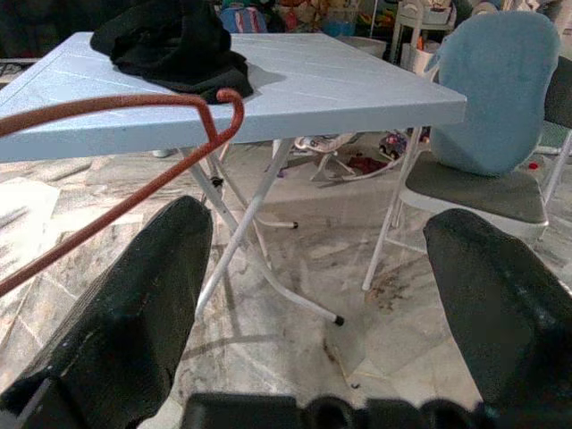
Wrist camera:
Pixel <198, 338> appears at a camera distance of 100 centimetres.
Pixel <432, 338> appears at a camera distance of 104 centimetres.
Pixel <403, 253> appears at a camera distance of 133 centimetres.
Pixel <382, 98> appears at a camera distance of 59 centimetres.
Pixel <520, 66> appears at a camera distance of 96 centimetres.
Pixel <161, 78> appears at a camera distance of 59 centimetres.
